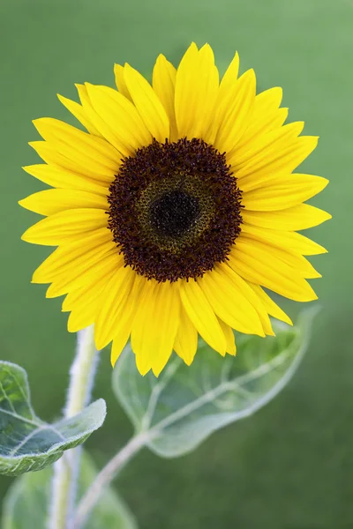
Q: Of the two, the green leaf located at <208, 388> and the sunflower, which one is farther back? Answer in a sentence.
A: Of the green leaf located at <208, 388> and the sunflower, the one farther from the camera is the green leaf.
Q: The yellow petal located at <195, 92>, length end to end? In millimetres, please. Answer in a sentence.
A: The estimate for the length of the yellow petal located at <195, 92> is 40mm.
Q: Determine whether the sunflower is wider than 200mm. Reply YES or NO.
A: NO
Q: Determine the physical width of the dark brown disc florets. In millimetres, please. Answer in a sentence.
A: Measured across, the dark brown disc florets comes to 60mm.
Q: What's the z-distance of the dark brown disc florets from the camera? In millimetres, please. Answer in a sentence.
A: The dark brown disc florets appear at a camera distance of 474mm.
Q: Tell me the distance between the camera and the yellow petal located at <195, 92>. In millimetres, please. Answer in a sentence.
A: Relative to the camera, the yellow petal located at <195, 92> sits at a depth of 435mm.
